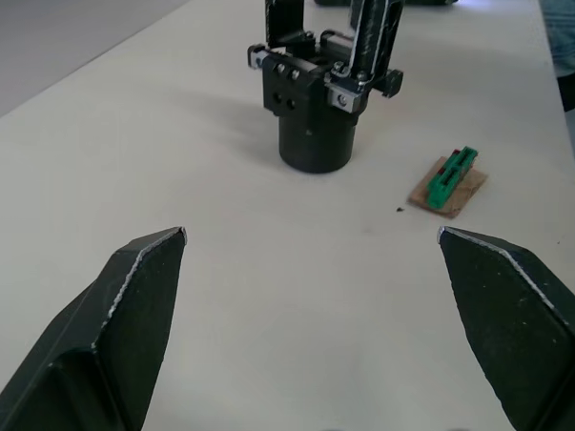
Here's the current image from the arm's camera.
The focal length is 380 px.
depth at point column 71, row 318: 0.06 m
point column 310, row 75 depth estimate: 0.19 m
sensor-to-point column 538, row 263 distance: 0.07 m
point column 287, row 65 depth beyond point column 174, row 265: 0.10 m
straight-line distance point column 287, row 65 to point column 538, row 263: 0.16 m
